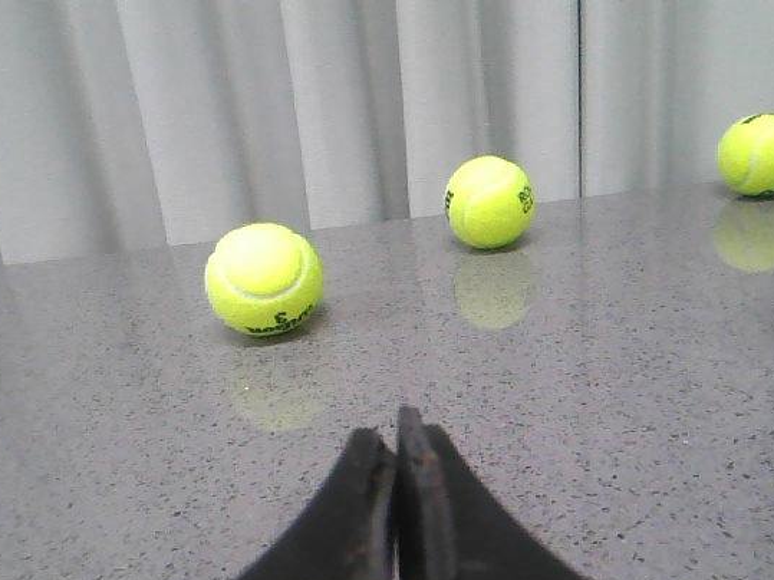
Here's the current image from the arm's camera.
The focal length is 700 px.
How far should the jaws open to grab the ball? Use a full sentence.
The breadth of the ball is about 2.8 in.
